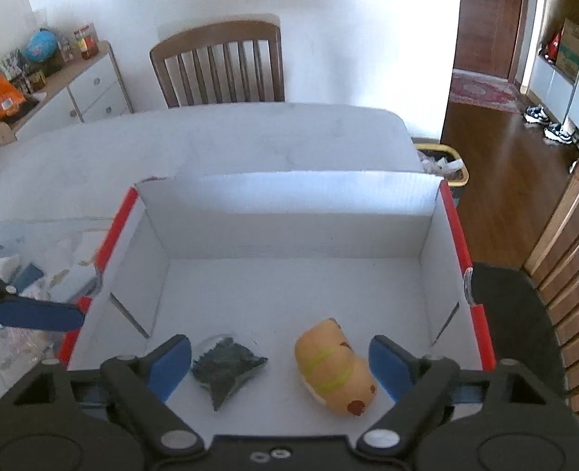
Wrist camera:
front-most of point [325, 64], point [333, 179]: point [333, 179]
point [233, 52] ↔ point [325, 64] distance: 33 cm
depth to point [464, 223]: 139 cm
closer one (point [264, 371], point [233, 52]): point [264, 371]
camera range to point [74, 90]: 95 cm
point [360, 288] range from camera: 32 cm
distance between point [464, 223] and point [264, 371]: 139 cm
